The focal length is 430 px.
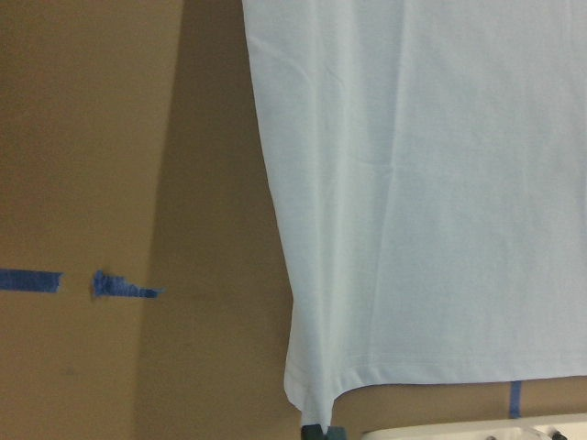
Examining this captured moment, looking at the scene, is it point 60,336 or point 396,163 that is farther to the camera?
point 396,163

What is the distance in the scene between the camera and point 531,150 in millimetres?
311

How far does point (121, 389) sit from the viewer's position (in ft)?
0.720

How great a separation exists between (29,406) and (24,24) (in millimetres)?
184

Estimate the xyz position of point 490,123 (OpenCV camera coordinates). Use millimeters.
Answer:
(137, -69, 298)

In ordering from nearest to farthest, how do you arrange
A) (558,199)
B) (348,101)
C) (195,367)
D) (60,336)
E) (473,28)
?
(60,336), (195,367), (348,101), (473,28), (558,199)

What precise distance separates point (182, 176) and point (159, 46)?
6.9 cm

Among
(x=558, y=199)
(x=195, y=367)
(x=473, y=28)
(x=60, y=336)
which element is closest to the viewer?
(x=60, y=336)

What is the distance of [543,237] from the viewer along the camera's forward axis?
1.033ft

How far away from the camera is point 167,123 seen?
0.740ft

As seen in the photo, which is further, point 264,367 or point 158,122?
point 264,367

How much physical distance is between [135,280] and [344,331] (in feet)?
0.412

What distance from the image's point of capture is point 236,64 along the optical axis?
238 millimetres

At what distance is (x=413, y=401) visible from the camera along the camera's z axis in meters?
0.281

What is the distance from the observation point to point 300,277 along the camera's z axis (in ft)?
0.560

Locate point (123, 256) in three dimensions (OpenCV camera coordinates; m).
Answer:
(-0.087, 0.017, 0.219)

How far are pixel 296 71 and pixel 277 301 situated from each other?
0.126 m

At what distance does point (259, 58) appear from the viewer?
196 mm

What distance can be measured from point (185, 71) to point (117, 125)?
46 millimetres

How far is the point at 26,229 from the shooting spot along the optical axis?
204mm

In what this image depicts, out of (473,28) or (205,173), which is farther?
(473,28)

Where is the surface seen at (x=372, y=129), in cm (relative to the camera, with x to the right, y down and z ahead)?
(4.9, -5.8, 26.7)

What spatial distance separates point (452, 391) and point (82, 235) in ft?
0.832
